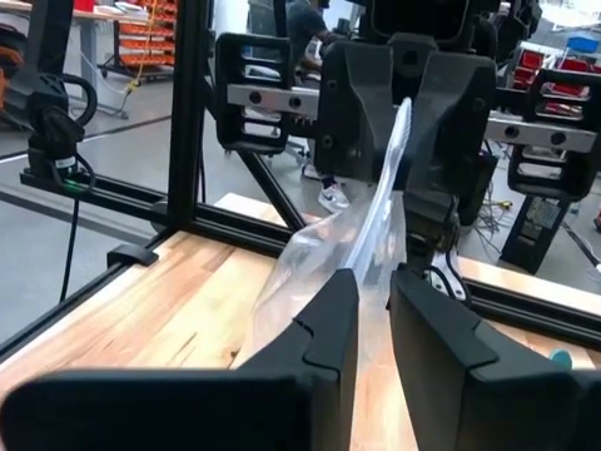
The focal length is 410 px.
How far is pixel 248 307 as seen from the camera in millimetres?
517

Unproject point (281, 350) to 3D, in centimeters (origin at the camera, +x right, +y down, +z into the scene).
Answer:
(-0.3, 2.0, 6.4)

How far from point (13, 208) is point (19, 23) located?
142.2 cm

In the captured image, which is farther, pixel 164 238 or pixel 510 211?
pixel 510 211

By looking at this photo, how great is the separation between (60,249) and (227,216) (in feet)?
4.49

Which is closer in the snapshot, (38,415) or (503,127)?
(38,415)

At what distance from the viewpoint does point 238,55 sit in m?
0.21

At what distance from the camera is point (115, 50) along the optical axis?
3.60 metres

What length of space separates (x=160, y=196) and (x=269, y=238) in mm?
209

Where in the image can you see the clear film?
(309, 282)

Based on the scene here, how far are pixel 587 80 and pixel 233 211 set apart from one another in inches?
24.80

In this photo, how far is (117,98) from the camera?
3517 millimetres

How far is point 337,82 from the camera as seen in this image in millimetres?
176

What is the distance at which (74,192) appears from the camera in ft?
2.25

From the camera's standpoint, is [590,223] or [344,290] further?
[590,223]

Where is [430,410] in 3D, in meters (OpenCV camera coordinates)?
(0.024, 0.034, 0.073)

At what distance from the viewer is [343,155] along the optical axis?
18.4 cm

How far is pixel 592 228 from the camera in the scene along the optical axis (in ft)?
10.53
